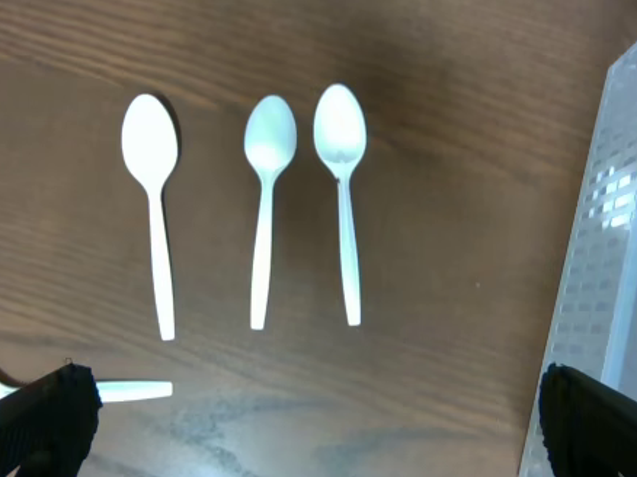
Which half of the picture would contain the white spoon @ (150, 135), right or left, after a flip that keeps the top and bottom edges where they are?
right
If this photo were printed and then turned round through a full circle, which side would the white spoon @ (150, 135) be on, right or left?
left
